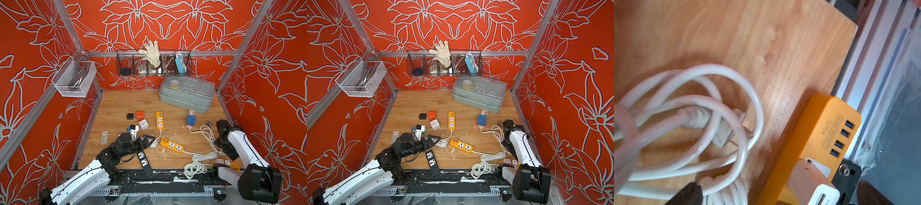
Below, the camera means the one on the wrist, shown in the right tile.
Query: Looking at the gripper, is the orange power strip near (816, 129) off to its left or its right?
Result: Right.
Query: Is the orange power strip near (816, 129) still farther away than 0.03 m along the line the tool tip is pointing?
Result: Yes.
